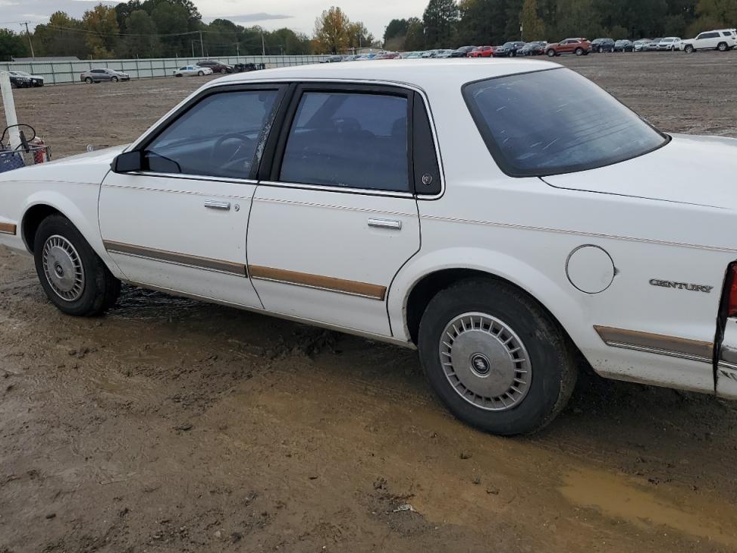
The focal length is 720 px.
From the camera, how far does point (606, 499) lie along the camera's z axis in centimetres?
295

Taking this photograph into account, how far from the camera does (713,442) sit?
129 inches

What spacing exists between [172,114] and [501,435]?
2.77 metres

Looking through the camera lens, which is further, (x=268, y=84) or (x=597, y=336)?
(x=268, y=84)

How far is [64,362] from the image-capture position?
4.58 metres

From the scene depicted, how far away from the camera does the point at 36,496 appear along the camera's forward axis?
3248 mm

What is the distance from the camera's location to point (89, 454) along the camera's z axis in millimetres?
3542

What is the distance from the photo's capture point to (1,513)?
316 cm

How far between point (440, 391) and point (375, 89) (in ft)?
5.09

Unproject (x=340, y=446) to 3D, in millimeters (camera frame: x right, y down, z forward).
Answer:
(-128, 804, 3463)

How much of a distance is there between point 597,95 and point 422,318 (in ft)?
5.57

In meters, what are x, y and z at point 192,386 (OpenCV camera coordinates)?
(-0.99, 0.62, 4.15)

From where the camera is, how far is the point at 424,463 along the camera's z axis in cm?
328

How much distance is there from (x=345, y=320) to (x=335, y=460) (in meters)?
0.75

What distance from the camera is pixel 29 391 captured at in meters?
4.23

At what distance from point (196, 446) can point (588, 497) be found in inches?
71.9

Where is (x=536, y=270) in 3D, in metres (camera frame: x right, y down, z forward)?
(0.71, -0.03, 3.00)

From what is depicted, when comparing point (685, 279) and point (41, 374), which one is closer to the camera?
point (685, 279)

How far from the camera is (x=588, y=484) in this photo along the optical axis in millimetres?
3049

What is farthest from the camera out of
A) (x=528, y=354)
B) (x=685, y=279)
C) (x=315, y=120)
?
(x=315, y=120)

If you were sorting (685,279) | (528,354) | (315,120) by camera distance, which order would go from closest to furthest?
(685,279), (528,354), (315,120)

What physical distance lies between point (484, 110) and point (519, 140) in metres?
0.23
